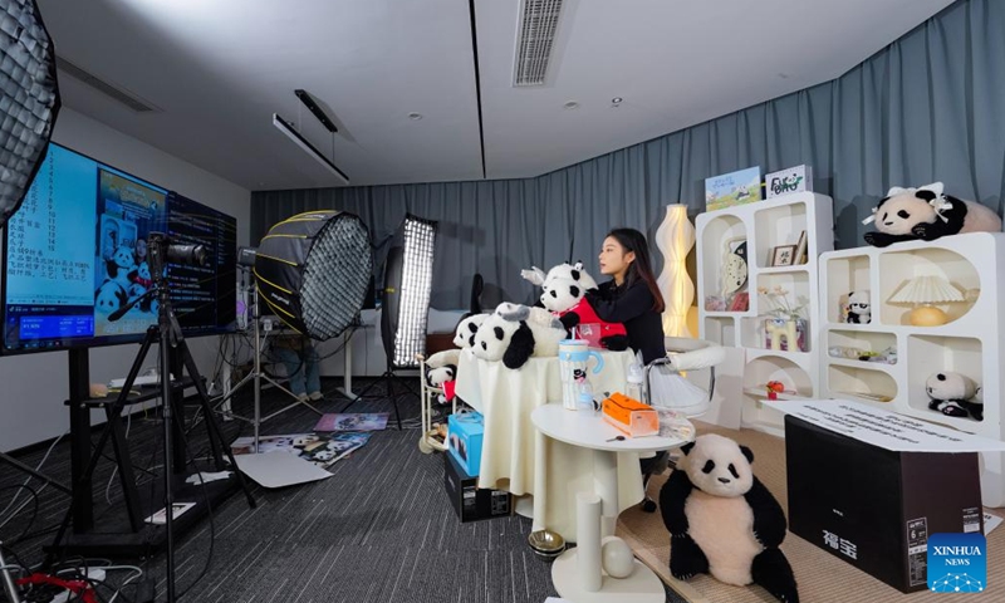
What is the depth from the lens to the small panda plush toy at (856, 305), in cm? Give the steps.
Opposite edges: (857, 290), (857, 324)
Real span across the view ≈ 19.3 cm
Span in pixels = 324 - 290 = 34 px
Focal length ≈ 400 px
Depth = focal length · real span / span in pixels = 400 · 19.3 / 34 = 227.1 cm
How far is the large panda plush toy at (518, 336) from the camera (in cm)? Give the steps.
Opposite edges: (473, 336), (566, 336)
Real span across the view ≈ 37.6 cm
Span in pixels = 566 - 473 = 93 px
Depth = focal length · real span / span in pixels = 400 · 37.6 / 93 = 161.7 cm
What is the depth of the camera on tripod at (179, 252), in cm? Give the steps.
Opposite edges: (144, 246), (206, 257)
Real span across the view ≈ 21.8 cm
Span in pixels = √((206 - 144)² + (257 - 246)²) = 63 px
Depth = focal length · real span / span in pixels = 400 · 21.8 / 63 = 138.4 cm
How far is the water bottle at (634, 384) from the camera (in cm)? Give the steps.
Opposite edges: (633, 362), (635, 400)
Real span across the view ≈ 12.9 cm
Span in pixels = √((635 - 633)² + (400 - 362)²) = 38 px
Depth = focal length · real span / span in pixels = 400 · 12.9 / 38 = 135.8 cm
